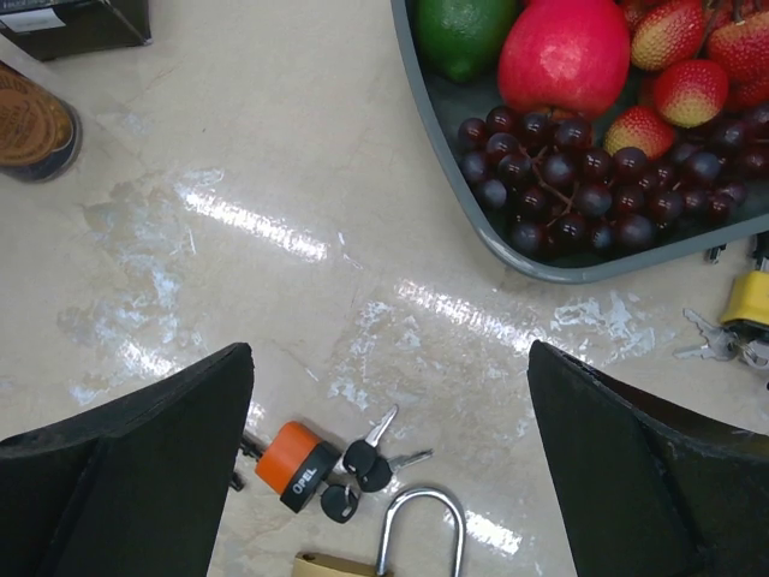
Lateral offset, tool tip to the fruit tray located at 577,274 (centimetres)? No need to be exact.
Looks like 10 cm right.
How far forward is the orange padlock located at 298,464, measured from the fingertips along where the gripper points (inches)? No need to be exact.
1 in from the fingertips.
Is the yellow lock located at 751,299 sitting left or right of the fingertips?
Right, as far as I can tell.
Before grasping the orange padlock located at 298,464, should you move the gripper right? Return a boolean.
False
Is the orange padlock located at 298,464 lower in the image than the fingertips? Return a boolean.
True.
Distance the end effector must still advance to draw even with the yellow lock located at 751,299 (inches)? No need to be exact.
That'd be 4 in.
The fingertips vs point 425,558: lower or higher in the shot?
In the shot, the fingertips appear higher than point 425,558.
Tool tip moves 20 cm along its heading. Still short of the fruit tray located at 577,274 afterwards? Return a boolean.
False
